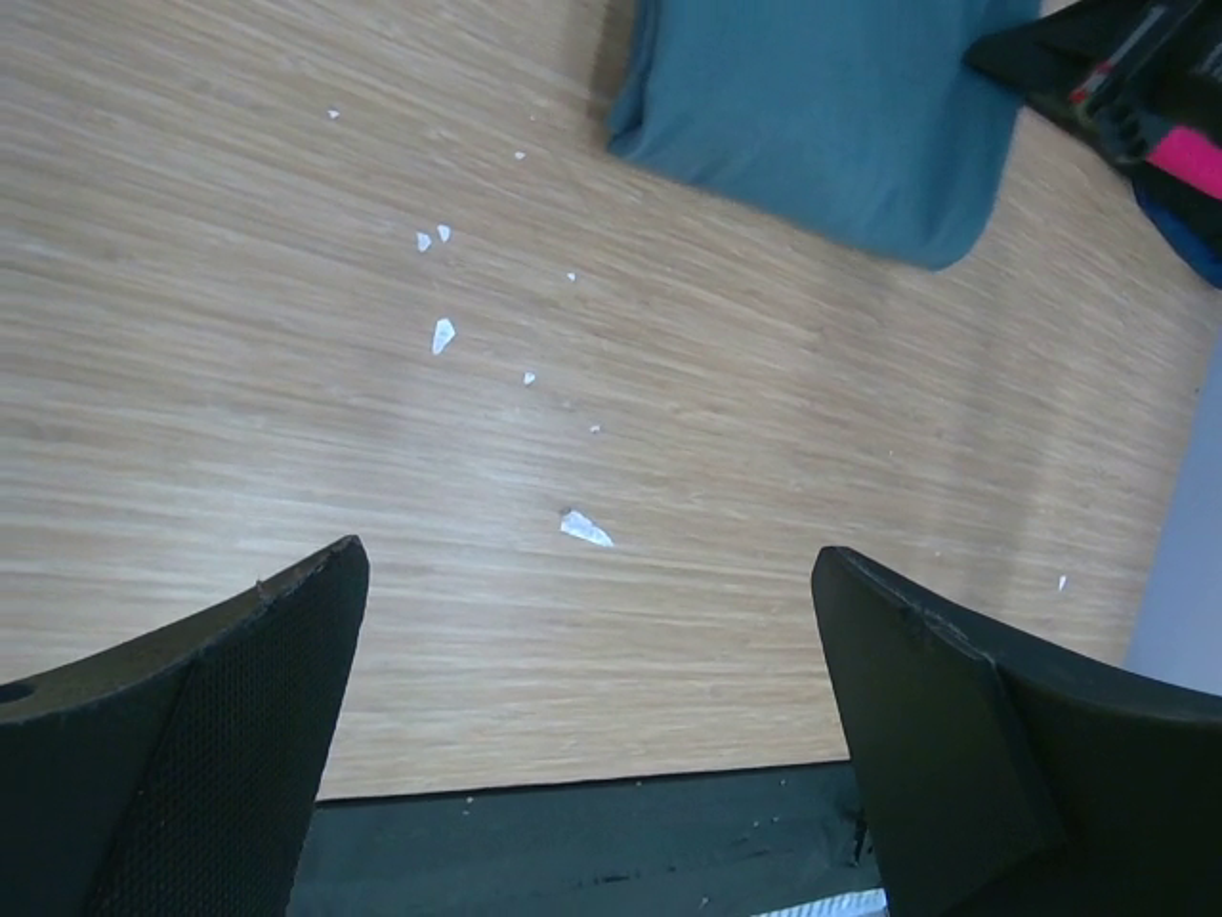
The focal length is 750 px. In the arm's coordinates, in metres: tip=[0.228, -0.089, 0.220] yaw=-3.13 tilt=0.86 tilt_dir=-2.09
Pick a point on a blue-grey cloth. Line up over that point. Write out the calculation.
Blue-grey cloth: at (837, 115)
Going straight down, the gripper lands at: (355, 437)
Error right in the picture: about 0.244 m
Error up in the picture: about 0.157 m
Picture right, in the arm's axes = (cos(yaw), sin(yaw)) = (cos(-3.13), sin(-3.13)) = (-1.000, -0.012)
Picture up, in the arm's axes = (-sin(yaw), cos(yaw)) = (0.012, -1.000)
Move = error right * picture right + error up * picture up = 0.244 * (-1.000, -0.012) + 0.157 * (0.012, -1.000) = (-0.242, -0.160) m
Target = tip + move = (0.228, -0.089) + (-0.242, -0.160) = (-0.014, -0.249) m
Distance to move = sqrt((-0.242)^2 + (-0.160)^2) = 0.290 m
Lined up to begin with (within 0.02 m)? 0.290 >= 0.02, so no
